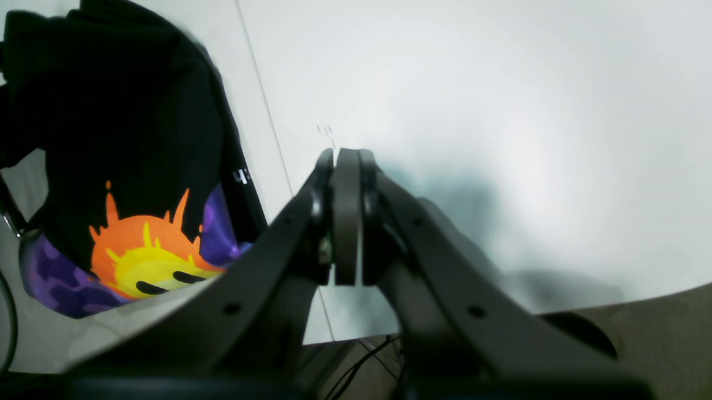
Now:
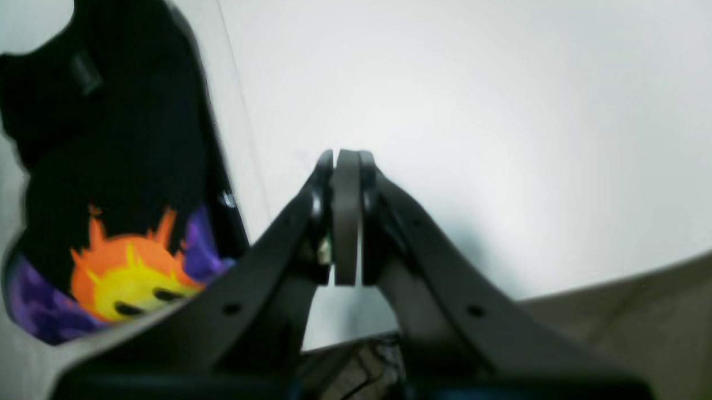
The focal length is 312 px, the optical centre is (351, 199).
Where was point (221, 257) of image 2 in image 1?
[237, 239]
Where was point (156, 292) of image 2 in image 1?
[175, 273]
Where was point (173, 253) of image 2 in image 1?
[190, 237]
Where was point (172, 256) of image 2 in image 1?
[189, 239]
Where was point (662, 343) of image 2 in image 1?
[682, 314]
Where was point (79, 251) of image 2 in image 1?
[97, 230]
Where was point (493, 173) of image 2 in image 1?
[553, 158]
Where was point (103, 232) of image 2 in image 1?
[117, 207]
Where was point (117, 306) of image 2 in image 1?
[139, 284]
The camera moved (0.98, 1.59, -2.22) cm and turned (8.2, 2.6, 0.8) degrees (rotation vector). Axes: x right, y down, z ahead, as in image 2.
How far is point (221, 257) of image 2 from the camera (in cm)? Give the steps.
Match in image 1: (237, 239)
Lens distortion: small
With the camera's turn undone = (237, 239) rotated by (-8.2, -2.6, -0.8) degrees = (218, 289)
Parallax in y = 289 - 257 = 32 px
Pixels from centre = 289 - 199 = 90 px
Depth = (focal length * move down - pixels from centre * move ahead) / parallax = (312 * 1.59 - 90 * (-2.22)) / 32 = (496.08 - (-199.8)) / 32 = 695.88 / 32 = 21.7 cm
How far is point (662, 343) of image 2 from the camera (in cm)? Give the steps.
Match in image 1: (682, 314)
Lens distortion: too large to triangulate
Depth ~ 70.6 cm
